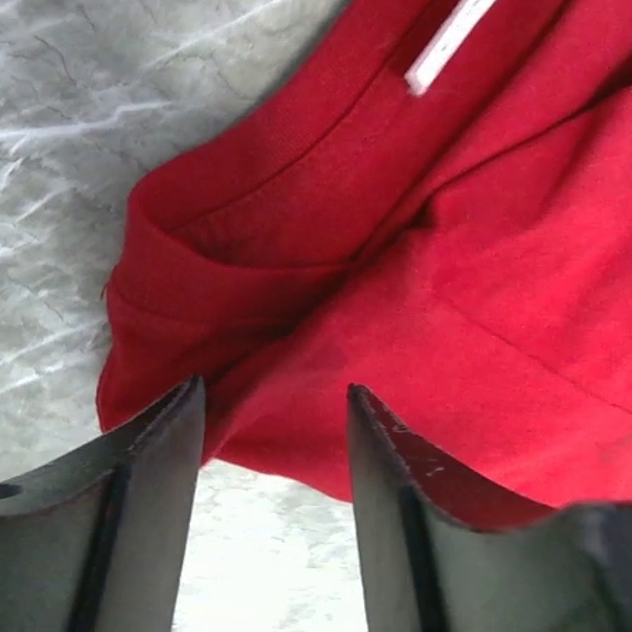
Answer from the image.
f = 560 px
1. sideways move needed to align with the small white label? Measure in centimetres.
Roughly 3.6 centimetres right for the small white label.
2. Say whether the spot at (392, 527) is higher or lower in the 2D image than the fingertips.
In the 2D image, the spot at (392, 527) appears lower than the fingertips.
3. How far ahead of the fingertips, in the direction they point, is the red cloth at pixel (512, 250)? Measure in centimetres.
About 3.8 centimetres.
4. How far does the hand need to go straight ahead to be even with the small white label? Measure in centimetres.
Looks like 3.6 centimetres.
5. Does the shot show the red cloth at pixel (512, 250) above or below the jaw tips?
In the shot, the red cloth at pixel (512, 250) is above the jaw tips.
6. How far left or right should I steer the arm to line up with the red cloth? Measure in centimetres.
6.7 centimetres right, roughly.
